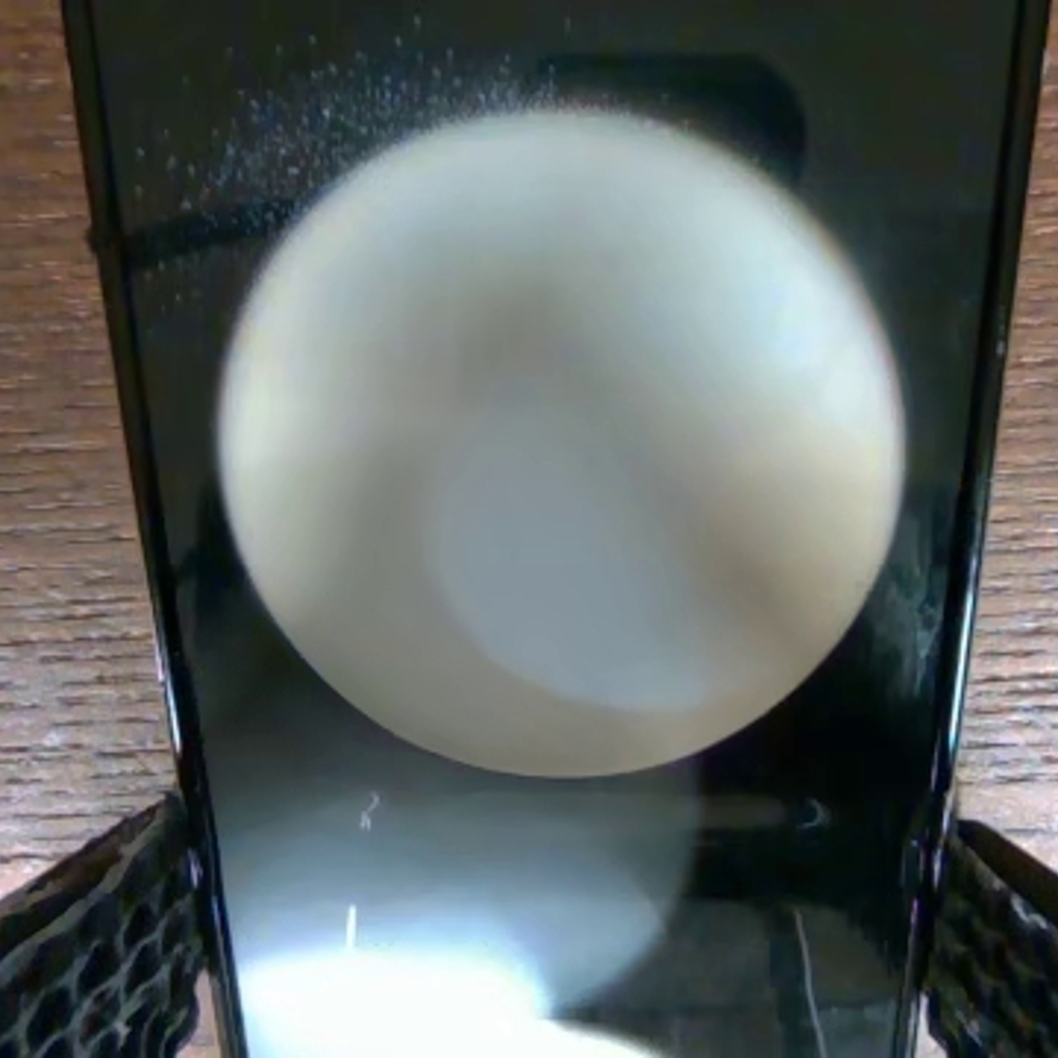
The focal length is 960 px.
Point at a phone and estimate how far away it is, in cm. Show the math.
Location: (695, 894)
Edges: (142, 529), (980, 529)
Apparent size = 980 - 142 = 838 px
Actual size: about 7.5 cm
Depth = focal length * actual size / apparent size = 960 * 7.5 / 838 = 8.6 cm
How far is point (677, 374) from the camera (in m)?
0.078
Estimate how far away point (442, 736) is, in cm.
8.7
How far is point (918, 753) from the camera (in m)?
0.090
